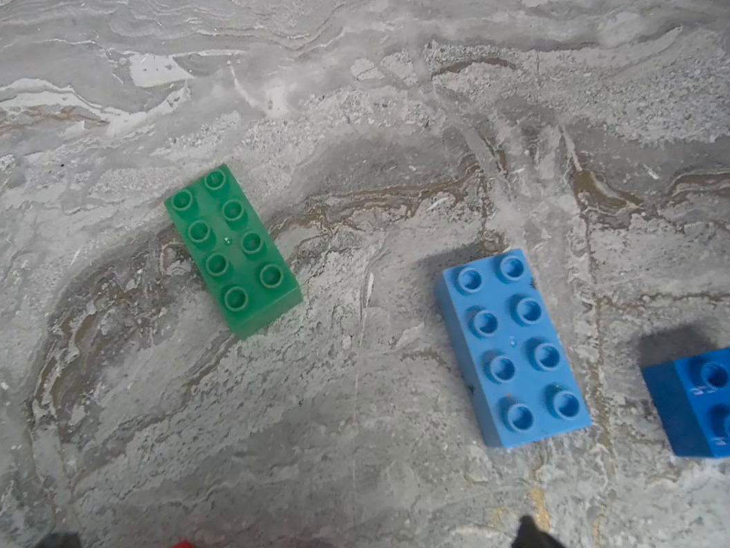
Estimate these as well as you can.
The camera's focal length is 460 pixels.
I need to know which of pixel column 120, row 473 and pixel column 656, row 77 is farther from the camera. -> Pixel column 656, row 77
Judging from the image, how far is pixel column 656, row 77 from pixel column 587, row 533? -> 19.1 cm
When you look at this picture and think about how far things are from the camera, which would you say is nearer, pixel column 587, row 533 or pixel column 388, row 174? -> Pixel column 587, row 533
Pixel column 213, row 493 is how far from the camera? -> 17.1 cm
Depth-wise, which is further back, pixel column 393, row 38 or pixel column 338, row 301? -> Pixel column 393, row 38
